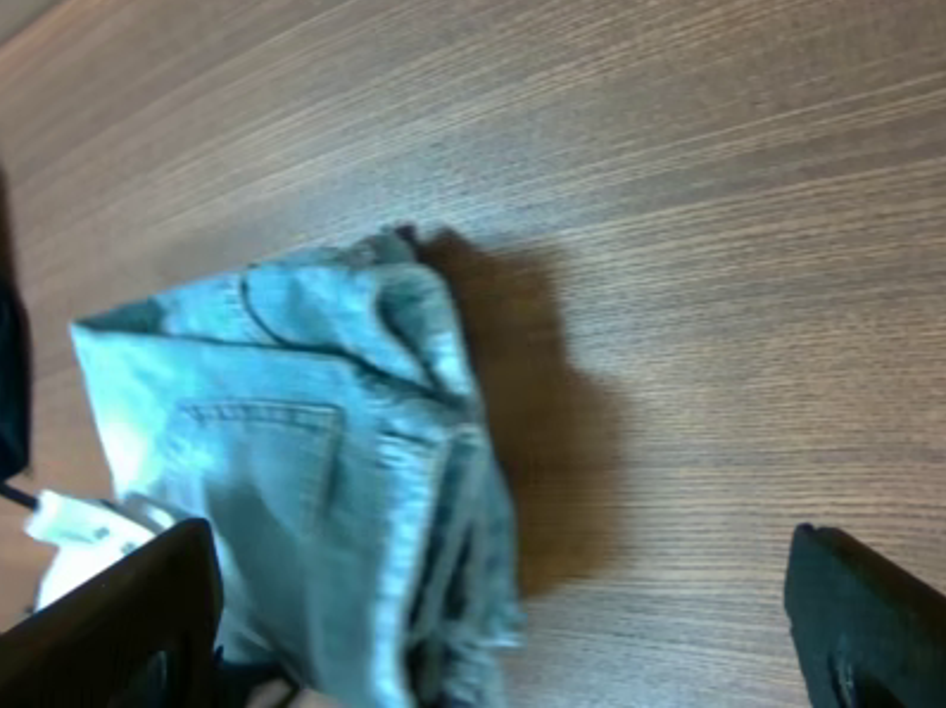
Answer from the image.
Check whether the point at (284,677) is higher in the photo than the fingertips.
No.
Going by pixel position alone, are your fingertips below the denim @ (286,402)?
Yes.
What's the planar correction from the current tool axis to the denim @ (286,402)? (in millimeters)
The gripper should go 92 mm to the left and 98 mm down.
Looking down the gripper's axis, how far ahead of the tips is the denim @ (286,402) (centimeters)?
Estimated 18 cm.
